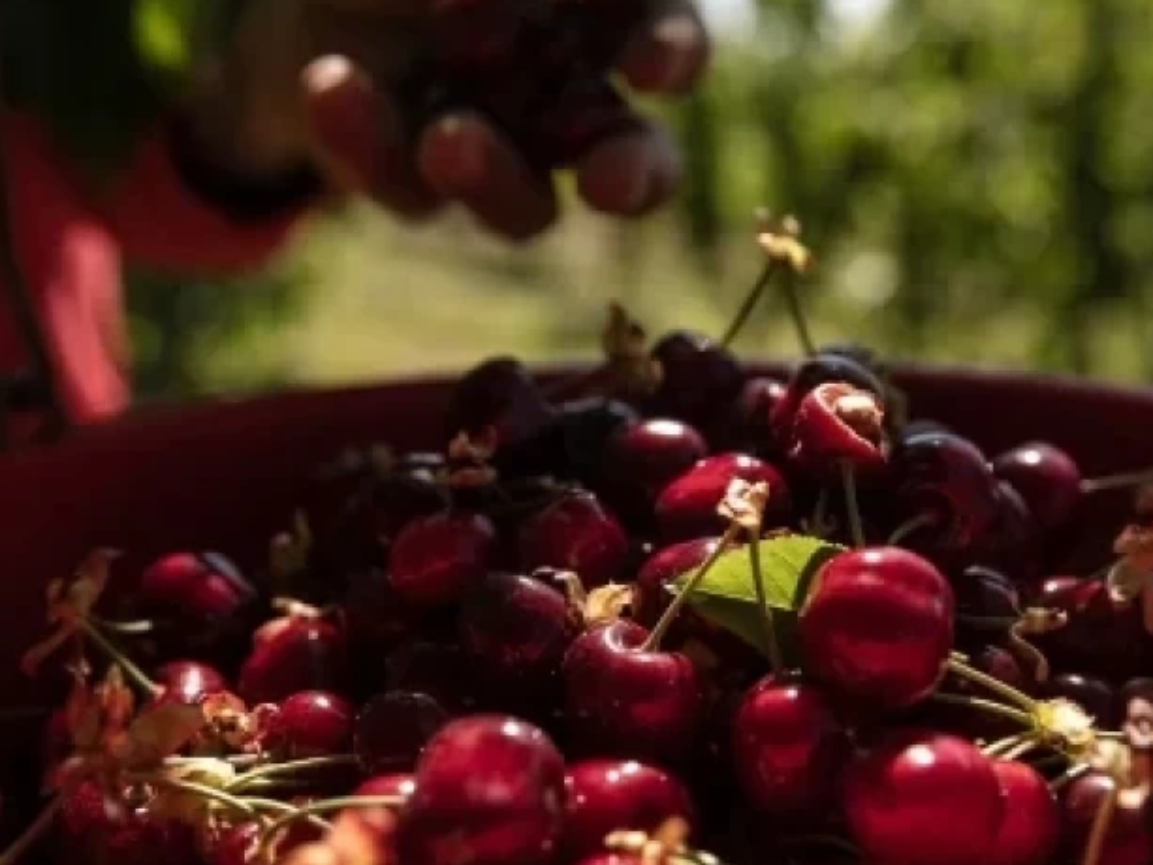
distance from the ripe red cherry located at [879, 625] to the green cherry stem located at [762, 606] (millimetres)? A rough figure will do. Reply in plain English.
The vector from the ripe red cherry located at [879, 625] to the green cherry stem located at [762, 606] has a length of 22 mm.
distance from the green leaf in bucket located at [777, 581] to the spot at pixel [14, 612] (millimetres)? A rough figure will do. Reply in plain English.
The vector from the green leaf in bucket located at [777, 581] to the spot at pixel [14, 612] has a length of 158 mm.
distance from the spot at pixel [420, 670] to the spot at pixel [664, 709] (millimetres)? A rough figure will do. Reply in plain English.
The vector from the spot at pixel [420, 670] to the spot at pixel [664, 709] has a length of 52 mm.
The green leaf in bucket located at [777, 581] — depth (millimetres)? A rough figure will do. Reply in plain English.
Seen from the camera, the green leaf in bucket located at [777, 581] lies at a depth of 437 mm.
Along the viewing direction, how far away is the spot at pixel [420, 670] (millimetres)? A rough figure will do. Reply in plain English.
The camera sees the spot at pixel [420, 670] at a depth of 460 mm.
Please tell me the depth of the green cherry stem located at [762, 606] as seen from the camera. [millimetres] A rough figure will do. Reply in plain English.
The photo places the green cherry stem located at [762, 606] at a depth of 429 mm.
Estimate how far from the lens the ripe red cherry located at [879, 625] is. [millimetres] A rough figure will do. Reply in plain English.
In this image, the depth of the ripe red cherry located at [879, 625] is roughly 413 mm.
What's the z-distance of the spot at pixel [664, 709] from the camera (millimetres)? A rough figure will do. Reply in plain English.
The estimated depth of the spot at pixel [664, 709] from the camera is 426 mm.
